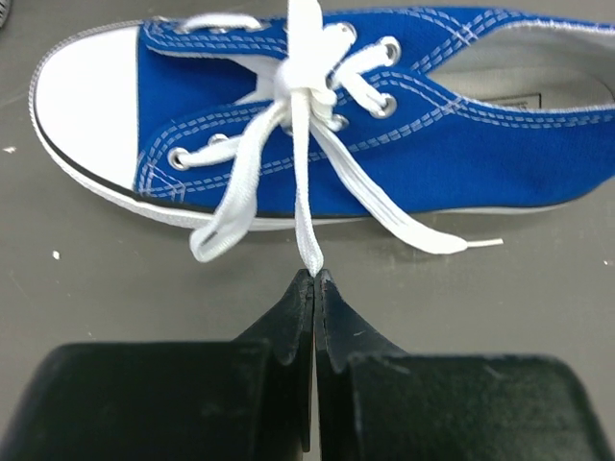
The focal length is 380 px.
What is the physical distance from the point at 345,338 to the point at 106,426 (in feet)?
0.188

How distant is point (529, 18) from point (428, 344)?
140mm

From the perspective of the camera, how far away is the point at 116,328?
194 millimetres

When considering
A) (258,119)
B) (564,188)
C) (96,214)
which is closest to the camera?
(258,119)

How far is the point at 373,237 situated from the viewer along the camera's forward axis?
18.6 centimetres

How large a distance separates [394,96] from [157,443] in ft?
0.399

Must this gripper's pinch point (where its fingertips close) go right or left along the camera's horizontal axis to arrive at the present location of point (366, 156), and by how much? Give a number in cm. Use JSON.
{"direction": "right", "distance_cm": 2.1}

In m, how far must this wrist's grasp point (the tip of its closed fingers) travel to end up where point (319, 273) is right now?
0.010

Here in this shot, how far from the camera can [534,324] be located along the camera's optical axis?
18.0 centimetres

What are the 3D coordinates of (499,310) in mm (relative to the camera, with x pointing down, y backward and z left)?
(39, -182, -91)

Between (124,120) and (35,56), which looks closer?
(124,120)

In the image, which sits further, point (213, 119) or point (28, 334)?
point (28, 334)

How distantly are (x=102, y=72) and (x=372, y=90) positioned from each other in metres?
0.111

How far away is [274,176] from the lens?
0.521 ft

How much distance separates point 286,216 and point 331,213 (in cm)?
1.9

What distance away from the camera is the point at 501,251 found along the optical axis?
0.181 m

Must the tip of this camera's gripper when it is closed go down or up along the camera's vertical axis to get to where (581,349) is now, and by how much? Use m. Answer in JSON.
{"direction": "down", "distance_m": 0.038}

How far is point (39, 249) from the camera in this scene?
0.197 m

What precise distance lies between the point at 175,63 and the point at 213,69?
1.6 centimetres

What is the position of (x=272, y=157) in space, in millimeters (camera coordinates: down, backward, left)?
(-31, -155, 17)

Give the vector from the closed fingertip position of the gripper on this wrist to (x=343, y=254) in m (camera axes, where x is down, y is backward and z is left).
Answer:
(-0.007, -0.037, -0.014)

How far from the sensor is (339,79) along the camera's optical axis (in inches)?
4.67

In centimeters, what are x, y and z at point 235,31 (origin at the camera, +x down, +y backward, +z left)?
(-7.0, -13.1, 2.7)

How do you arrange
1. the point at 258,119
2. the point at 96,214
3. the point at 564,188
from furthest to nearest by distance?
1. the point at 96,214
2. the point at 564,188
3. the point at 258,119

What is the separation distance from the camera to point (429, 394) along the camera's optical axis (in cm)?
3.1

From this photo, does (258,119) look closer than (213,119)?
Yes

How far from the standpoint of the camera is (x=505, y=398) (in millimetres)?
31
